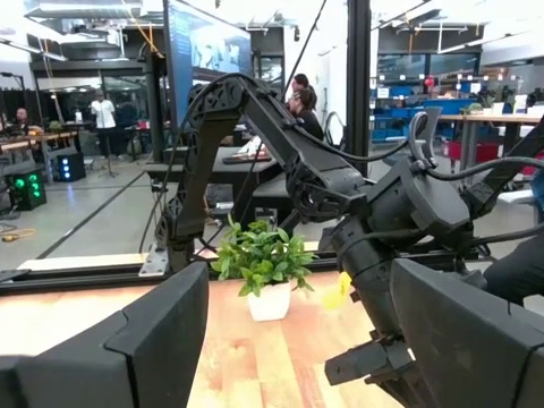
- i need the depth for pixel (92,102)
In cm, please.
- Somewhere near 528.6 cm.
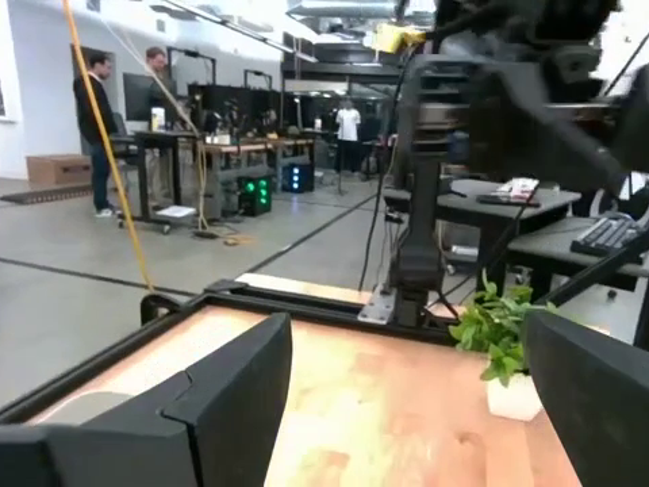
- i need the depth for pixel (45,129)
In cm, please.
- Somewhere near 586.6 cm.
